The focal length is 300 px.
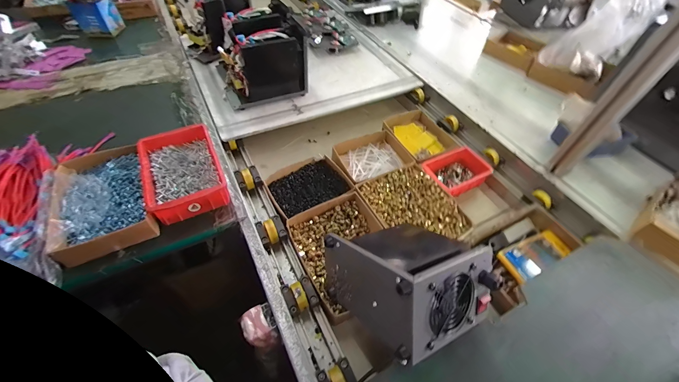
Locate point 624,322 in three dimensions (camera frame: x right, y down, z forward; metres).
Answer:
(0.426, 0.196, 0.443)

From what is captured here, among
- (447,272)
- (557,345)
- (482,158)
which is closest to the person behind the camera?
(447,272)

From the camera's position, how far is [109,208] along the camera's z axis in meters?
0.53

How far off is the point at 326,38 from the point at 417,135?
1.543ft

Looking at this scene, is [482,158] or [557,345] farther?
[482,158]

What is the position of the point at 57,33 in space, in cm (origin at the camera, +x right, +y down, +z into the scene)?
(-95.3, -53.1, 99.9)

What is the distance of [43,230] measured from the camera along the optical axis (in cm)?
47.0

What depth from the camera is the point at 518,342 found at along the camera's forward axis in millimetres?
427

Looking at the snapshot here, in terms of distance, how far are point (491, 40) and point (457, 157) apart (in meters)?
0.55

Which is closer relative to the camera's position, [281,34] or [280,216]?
[280,216]

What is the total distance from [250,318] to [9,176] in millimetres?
542

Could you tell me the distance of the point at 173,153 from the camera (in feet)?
2.02

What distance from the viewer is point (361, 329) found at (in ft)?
1.74

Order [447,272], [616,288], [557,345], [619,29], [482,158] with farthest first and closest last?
[619,29] > [482,158] > [616,288] > [557,345] > [447,272]

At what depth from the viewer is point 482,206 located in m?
0.72

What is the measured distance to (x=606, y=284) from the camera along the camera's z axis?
471mm

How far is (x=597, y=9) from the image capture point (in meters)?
0.79

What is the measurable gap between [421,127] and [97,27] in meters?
1.13

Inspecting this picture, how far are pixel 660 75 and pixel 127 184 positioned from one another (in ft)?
3.06

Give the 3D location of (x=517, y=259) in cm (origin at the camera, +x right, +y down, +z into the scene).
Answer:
(34.4, 13.2, 57.1)

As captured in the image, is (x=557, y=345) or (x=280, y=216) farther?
(x=280, y=216)

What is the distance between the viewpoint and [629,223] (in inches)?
22.37

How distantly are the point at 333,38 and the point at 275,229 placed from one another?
71.6 centimetres
